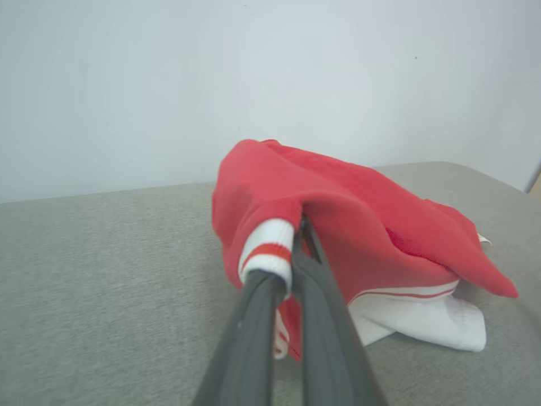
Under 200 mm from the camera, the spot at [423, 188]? No.
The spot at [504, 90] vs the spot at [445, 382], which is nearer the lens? spot at [445, 382]
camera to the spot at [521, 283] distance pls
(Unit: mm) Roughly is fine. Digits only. 270
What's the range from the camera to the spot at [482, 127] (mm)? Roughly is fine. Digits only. 835
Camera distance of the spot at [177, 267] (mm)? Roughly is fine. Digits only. 250
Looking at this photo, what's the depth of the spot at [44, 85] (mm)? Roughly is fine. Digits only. 439
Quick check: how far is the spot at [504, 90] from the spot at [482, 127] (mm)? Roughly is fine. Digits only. 120
